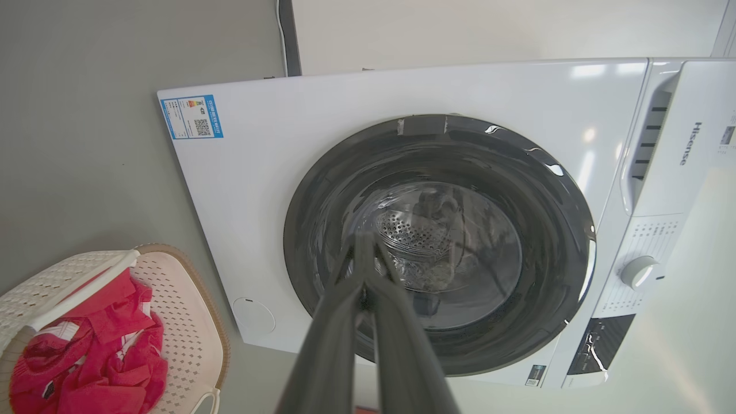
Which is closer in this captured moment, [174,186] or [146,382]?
[146,382]

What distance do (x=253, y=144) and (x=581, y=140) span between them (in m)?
0.46

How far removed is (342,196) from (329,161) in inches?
2.27

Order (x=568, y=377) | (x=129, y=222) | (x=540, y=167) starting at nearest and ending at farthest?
(x=540, y=167), (x=129, y=222), (x=568, y=377)

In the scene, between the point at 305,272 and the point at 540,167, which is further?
the point at 305,272

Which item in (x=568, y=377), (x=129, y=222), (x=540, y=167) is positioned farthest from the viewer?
(x=568, y=377)

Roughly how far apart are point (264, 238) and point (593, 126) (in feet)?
1.74

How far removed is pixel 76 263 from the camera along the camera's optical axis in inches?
12.26

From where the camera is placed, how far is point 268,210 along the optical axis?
0.48m

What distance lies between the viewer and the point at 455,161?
374 mm

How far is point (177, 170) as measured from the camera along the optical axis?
0.50 metres

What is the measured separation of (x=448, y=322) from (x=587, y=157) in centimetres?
34.5

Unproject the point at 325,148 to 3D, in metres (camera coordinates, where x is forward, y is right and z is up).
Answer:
(0.415, -0.062, 0.106)

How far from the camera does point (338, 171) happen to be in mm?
405

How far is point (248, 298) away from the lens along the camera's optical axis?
0.60m

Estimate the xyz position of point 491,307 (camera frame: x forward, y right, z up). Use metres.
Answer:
(0.472, 0.212, -0.150)

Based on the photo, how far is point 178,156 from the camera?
1.546 ft

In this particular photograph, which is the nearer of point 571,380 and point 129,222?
point 129,222

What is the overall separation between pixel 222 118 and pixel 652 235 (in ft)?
2.22

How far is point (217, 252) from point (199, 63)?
380mm

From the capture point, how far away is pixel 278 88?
0.39m

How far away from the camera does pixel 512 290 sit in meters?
0.45

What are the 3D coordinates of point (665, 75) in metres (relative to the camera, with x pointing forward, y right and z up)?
(0.309, 0.357, 0.172)
